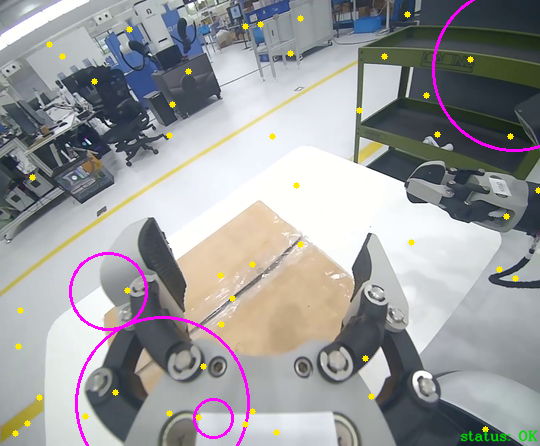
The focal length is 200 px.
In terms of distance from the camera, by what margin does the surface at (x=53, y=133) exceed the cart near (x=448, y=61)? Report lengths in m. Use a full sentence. Along the depth axis, the surface at (x=53, y=133) lies beyond the cart near (x=448, y=61) by 1.55 meters.
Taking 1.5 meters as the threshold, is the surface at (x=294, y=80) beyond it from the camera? Yes
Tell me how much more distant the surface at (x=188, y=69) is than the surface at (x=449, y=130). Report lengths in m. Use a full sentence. Measured from the camera, the surface at (x=188, y=69) sits behind the surface at (x=449, y=130) by 2.14 meters.
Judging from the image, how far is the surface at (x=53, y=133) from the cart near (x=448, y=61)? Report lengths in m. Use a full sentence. Measured point to point, the surface at (x=53, y=133) and the cart near (x=448, y=61) are 3.38 meters apart.
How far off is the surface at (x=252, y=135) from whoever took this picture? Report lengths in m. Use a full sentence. In this image, the depth of the surface at (x=252, y=135) is roughly 2.25 meters.
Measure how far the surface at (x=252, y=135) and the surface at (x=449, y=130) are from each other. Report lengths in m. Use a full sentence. From the surface at (x=252, y=135) to the surface at (x=449, y=130) it is 1.81 meters.
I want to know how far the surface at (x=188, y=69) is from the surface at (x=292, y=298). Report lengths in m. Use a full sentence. The estimated distance from the surface at (x=292, y=298) to the surface at (x=188, y=69) is 3.80 meters.
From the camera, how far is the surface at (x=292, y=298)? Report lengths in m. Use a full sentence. The distance from the camera to the surface at (x=292, y=298) comes out to 0.23 meters.
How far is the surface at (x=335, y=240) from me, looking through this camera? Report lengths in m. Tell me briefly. The surface at (x=335, y=240) is at a depth of 0.46 meters.
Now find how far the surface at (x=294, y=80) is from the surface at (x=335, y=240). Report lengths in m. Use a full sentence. The surface at (x=335, y=240) and the surface at (x=294, y=80) sit about 3.40 meters from each other.
